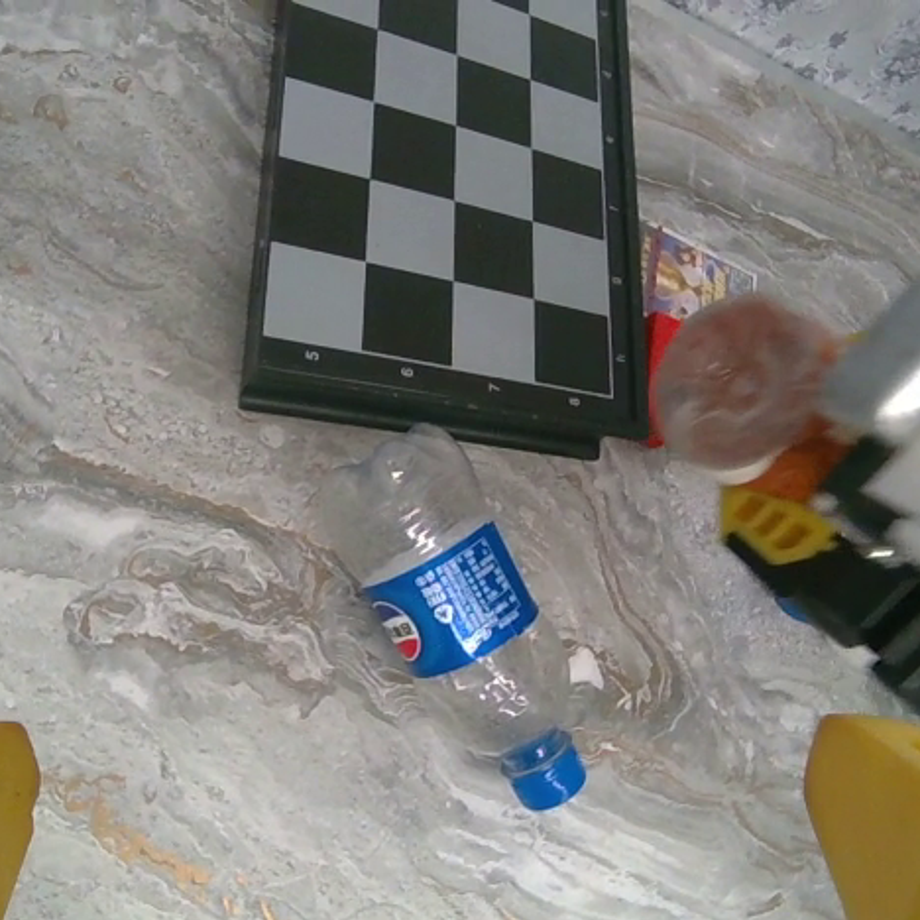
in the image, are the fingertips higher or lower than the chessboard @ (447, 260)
In the image, the fingertips appear lower than the chessboard @ (447, 260).
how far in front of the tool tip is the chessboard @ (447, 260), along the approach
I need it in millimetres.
I'd say 273 millimetres.
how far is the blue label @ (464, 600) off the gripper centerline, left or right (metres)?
Probably 0.018 metres to the right.
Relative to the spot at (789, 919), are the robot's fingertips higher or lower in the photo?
The robot's fingertips are higher in the photo.
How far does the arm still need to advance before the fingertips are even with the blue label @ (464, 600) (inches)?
I'd say 6.6 inches.
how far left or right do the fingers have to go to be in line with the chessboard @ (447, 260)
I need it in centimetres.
Roughly 1.3 centimetres to the right for the chessboard @ (447, 260).
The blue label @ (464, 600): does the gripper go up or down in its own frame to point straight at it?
In the gripper's own frame, the vertical direction toward the blue label @ (464, 600) is down.
